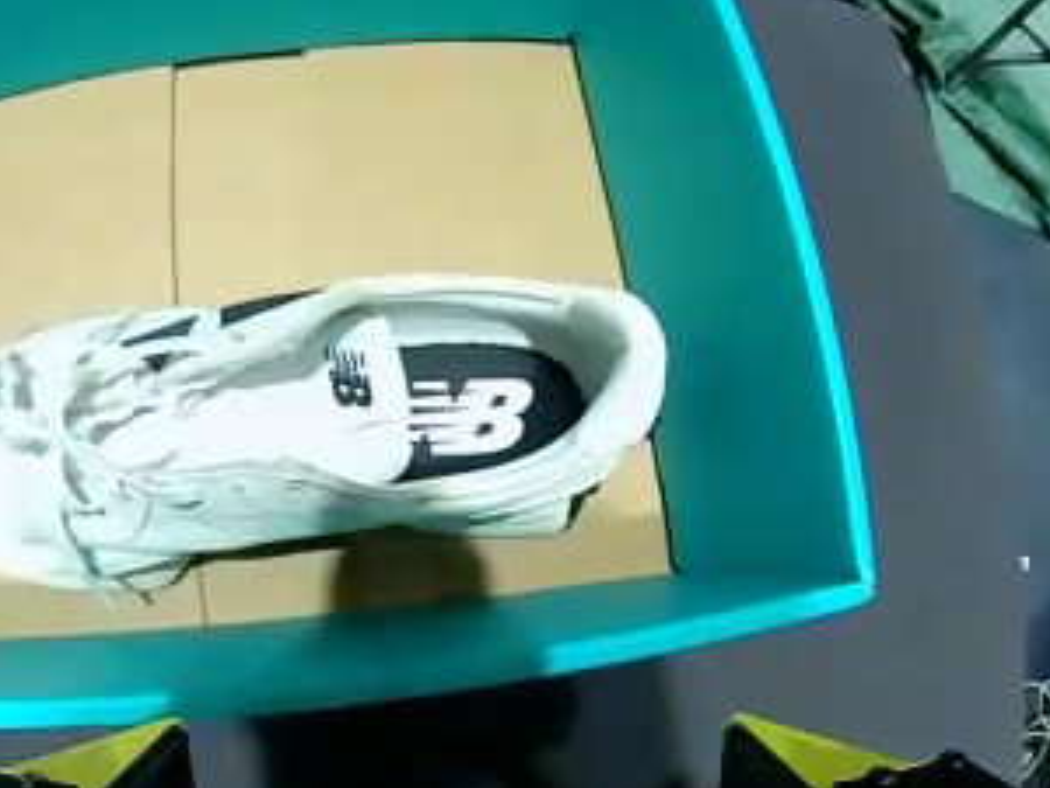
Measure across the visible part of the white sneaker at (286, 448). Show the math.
Real size: about 7.5 cm
Endpoints: (276, 299), (293, 540)
Size in the image = sqrt((293 - 276)^2 + (540 - 299)^2) = 242 px
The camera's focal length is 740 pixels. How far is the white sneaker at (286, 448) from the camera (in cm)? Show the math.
Depth = focal length * real size / size in the image = 740 * 7.5 / 242 = 22.9 cm
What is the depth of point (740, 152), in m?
0.23
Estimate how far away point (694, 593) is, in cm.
24.4
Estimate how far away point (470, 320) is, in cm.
25.7
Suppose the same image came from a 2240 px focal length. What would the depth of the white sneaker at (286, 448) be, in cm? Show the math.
Depth = focal length * real size / size in the image = 2240 * 7.5 / 242 = 69.4 cm
